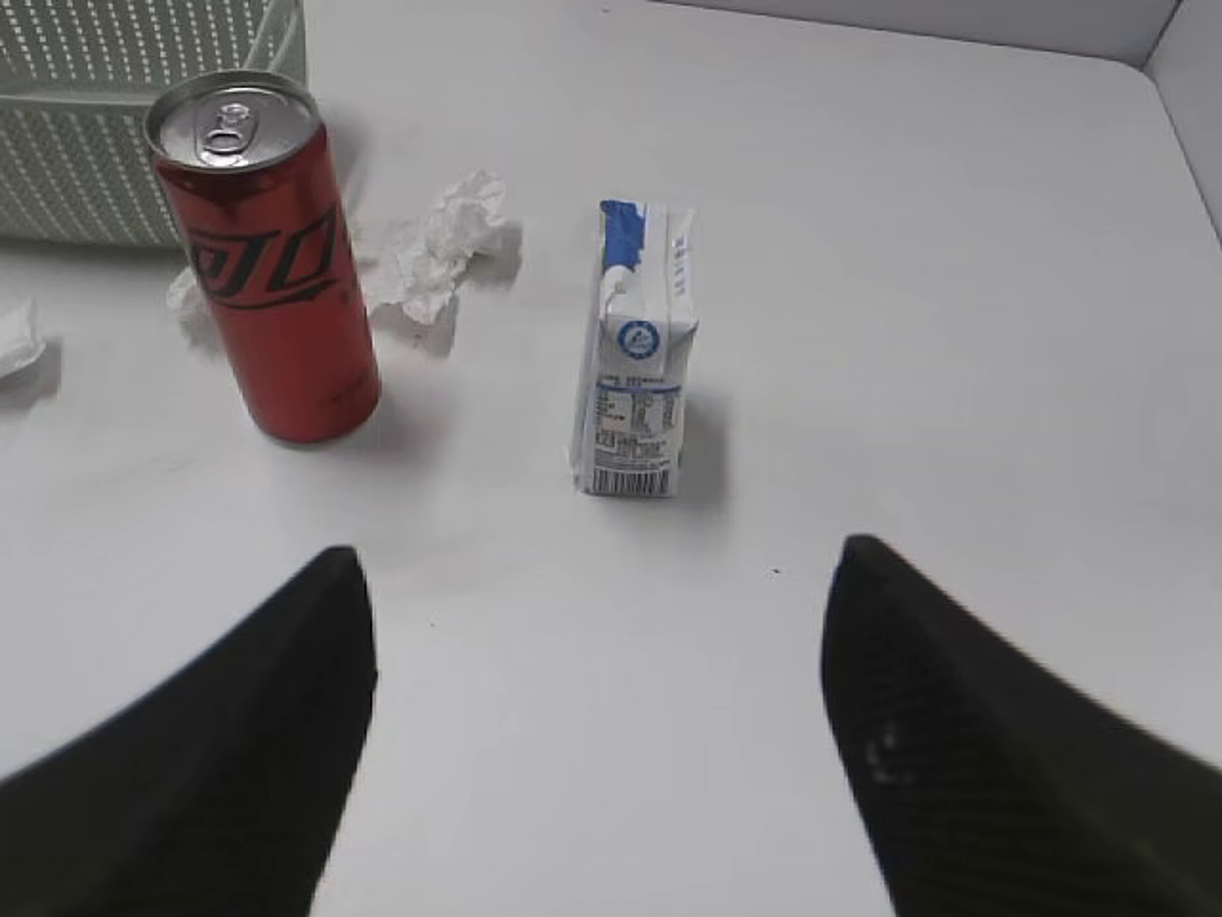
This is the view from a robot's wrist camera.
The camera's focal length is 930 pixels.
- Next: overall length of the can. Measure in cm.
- around 14.5 centimeters
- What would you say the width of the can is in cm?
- My estimate is 5.3 centimeters.
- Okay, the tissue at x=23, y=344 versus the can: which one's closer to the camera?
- The closer one is the can.
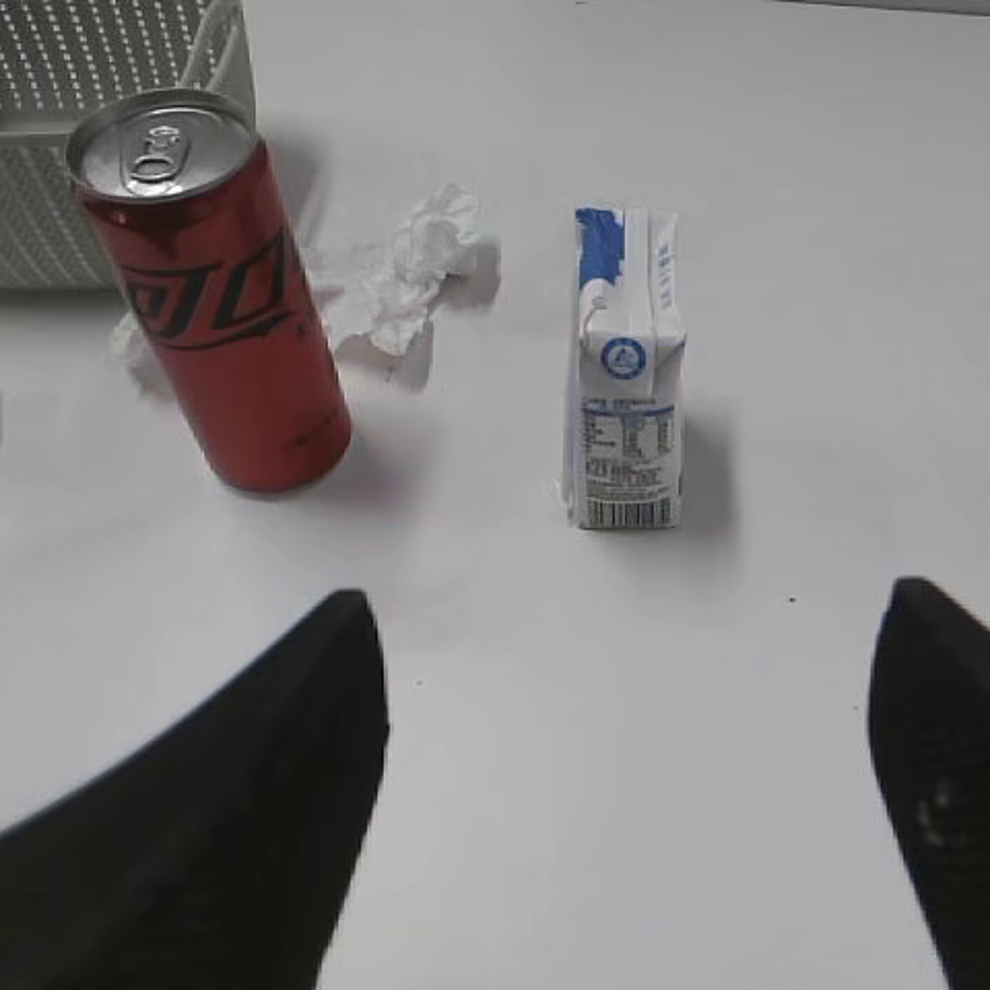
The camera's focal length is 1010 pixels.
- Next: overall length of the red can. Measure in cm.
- around 14.5 centimeters
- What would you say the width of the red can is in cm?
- My estimate is 5.3 centimeters.
